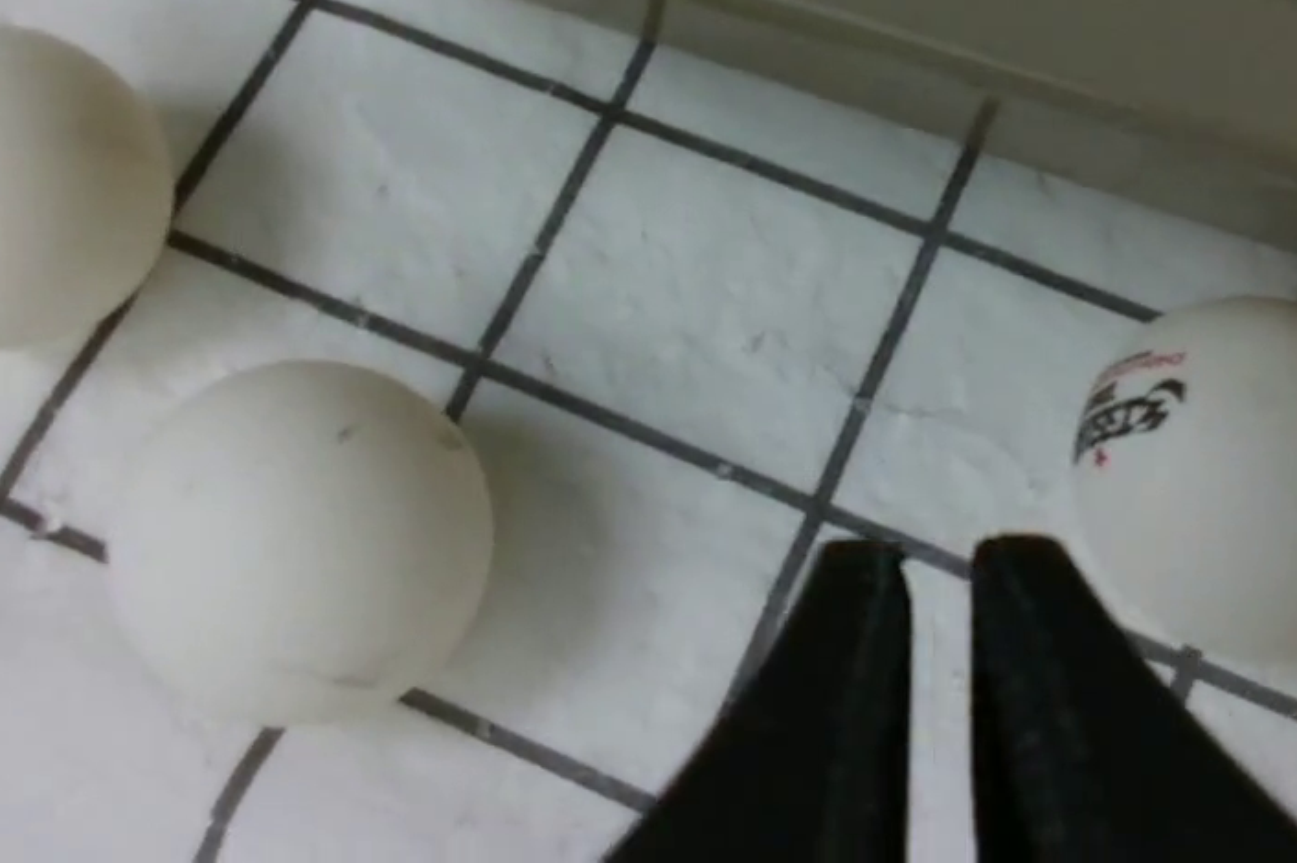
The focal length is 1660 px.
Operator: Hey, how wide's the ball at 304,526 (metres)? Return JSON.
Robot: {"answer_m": 0.039}
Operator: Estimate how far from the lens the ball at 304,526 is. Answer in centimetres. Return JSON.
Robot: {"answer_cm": 17.2}
